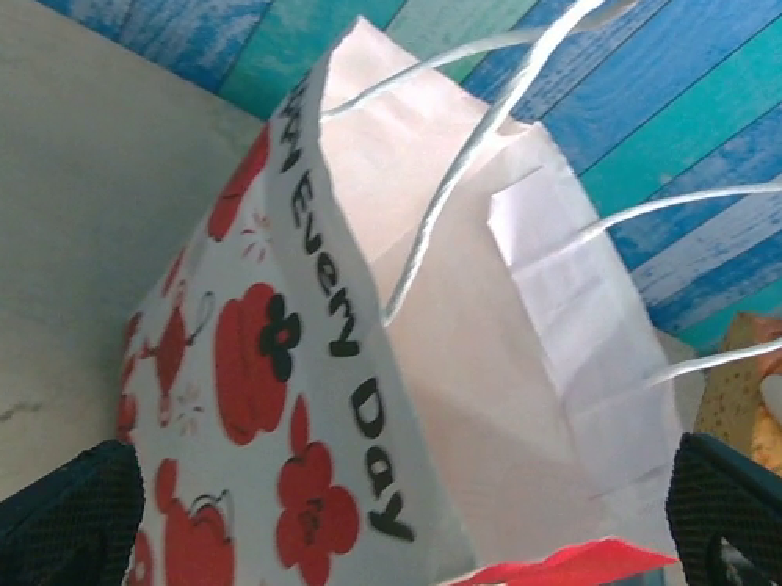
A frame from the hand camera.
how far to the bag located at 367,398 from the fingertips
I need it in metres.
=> 0.068 m
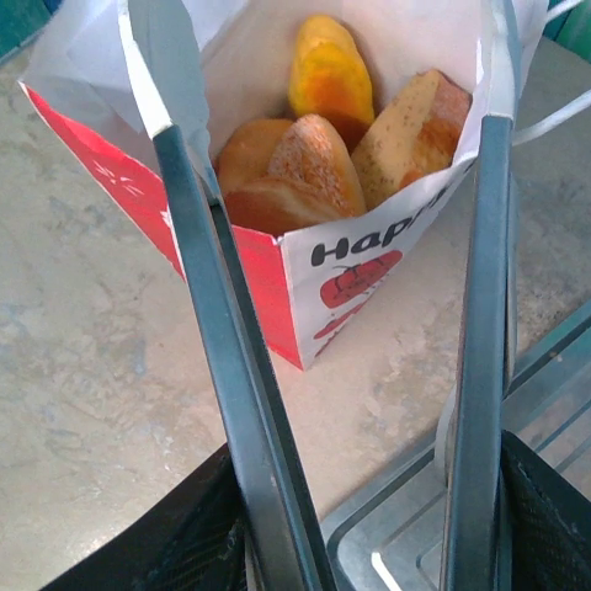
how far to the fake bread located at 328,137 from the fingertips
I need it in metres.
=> 0.247 m
